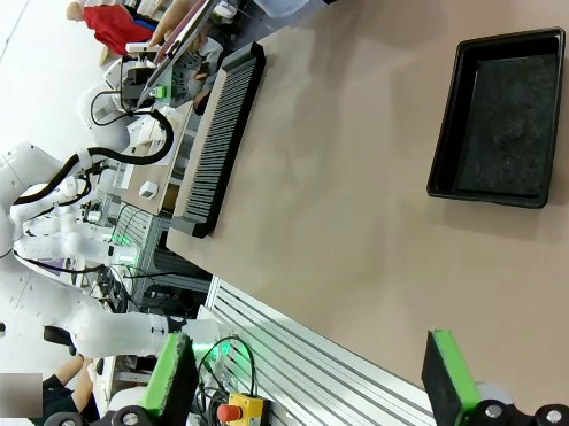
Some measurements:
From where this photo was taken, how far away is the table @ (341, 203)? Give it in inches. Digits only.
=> 23.0
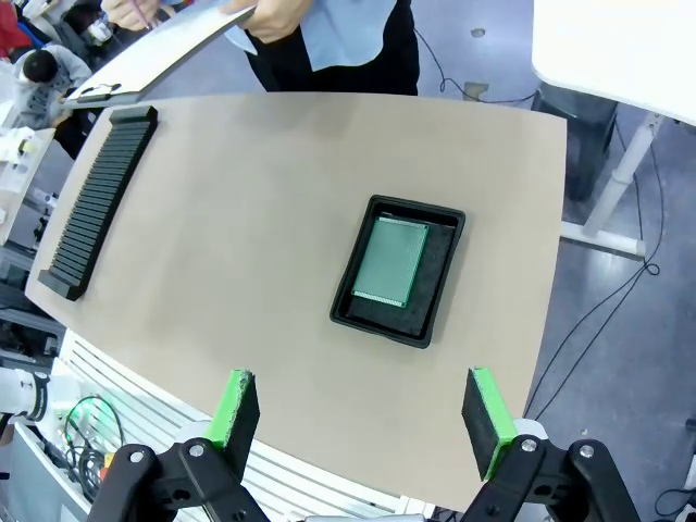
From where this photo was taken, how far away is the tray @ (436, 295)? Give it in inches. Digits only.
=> 19.2
